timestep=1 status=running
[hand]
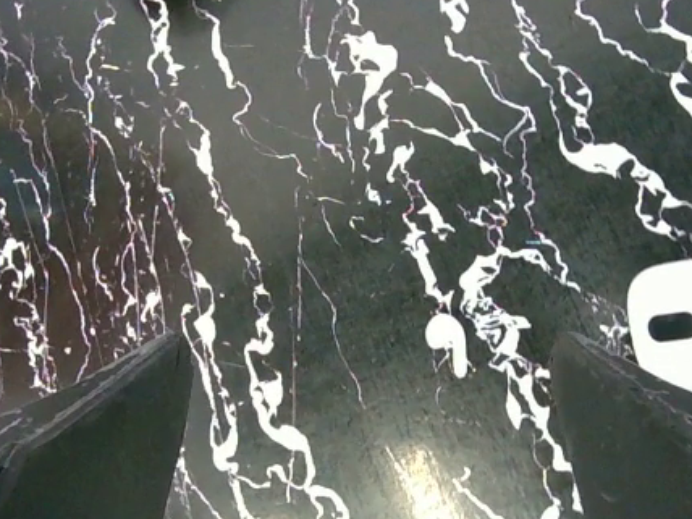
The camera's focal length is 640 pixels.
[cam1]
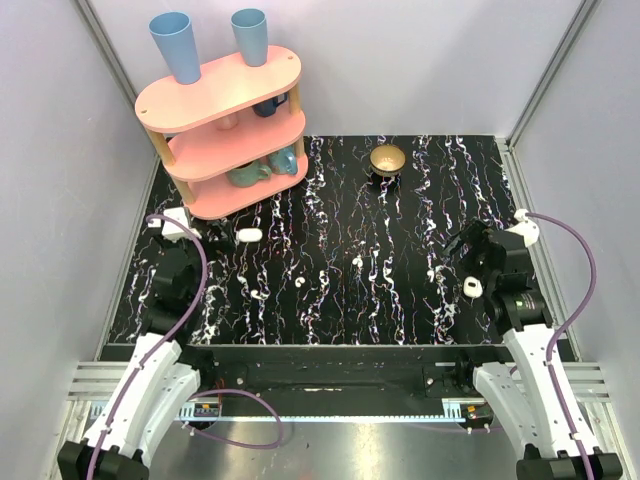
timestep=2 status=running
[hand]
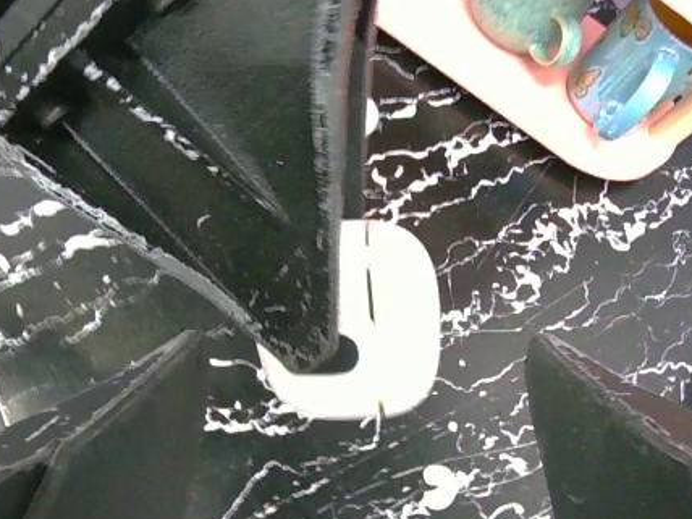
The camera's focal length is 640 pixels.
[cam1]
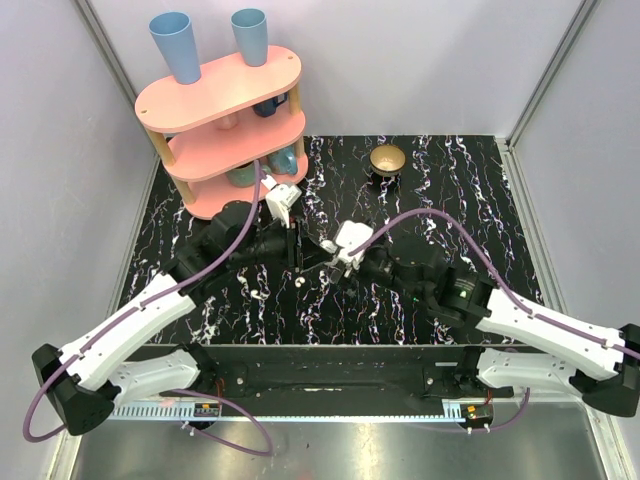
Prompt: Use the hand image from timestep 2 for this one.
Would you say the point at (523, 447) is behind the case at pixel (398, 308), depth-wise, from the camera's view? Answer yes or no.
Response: yes

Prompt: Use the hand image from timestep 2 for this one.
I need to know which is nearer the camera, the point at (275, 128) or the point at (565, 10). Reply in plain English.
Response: Closer: the point at (275, 128)

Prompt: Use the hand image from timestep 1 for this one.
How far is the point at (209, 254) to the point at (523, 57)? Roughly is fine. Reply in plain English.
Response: Just about 9 inches.

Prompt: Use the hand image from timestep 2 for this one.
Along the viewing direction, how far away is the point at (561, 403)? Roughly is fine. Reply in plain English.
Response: It's roughly 5 inches from the lens.

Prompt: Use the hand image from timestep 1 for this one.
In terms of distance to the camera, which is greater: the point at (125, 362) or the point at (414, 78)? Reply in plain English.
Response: It would be the point at (414, 78).

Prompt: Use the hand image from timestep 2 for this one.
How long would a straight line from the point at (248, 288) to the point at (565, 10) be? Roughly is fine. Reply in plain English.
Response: Around 19 inches, point to point.

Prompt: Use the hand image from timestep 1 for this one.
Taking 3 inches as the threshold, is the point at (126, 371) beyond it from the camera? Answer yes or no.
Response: yes

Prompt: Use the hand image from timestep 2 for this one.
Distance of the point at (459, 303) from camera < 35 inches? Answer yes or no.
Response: yes

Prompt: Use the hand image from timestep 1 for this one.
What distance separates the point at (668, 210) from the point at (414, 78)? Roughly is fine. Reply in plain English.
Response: Close to 6 inches.

